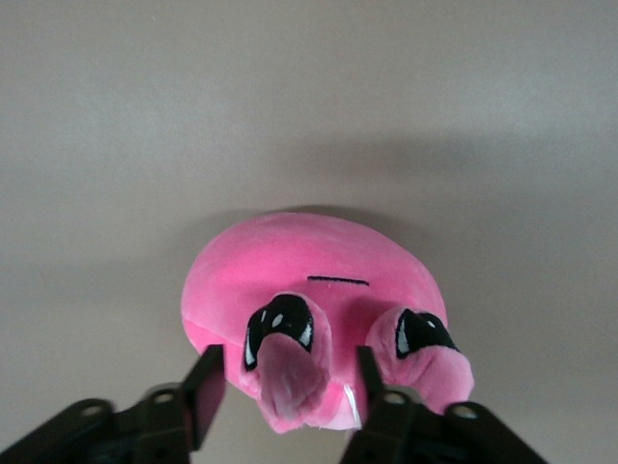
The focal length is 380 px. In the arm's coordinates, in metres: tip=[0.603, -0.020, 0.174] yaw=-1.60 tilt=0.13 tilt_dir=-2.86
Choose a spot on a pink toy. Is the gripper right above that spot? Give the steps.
Pink toy: at (349, 290)
Going straight down, the gripper lands at: (288, 377)
Offset right in the image ~ 0.032 m
Offset up in the image ~ 0.023 m
Image right, in the arm's axes = (cos(yaw), sin(yaw)) = (cos(-1.60), sin(-1.60)) = (-0.029, -1.000)
Image up, in the arm's axes = (-sin(yaw), cos(yaw)) = (1.000, -0.029)
Move = offset right * image right + offset up * image up = 0.032 * (-0.029, -1.000) + 0.023 * (1.000, -0.029) = (0.022, -0.033) m
Target = tip + move = (0.603, -0.020) + (0.022, -0.033) = (0.625, -0.053) m
Length of the move = sqrt(0.022**2 + (-0.033)**2) = 0.040 m
Lined up (within 0.02 m)? 0.040 >= 0.02, so no
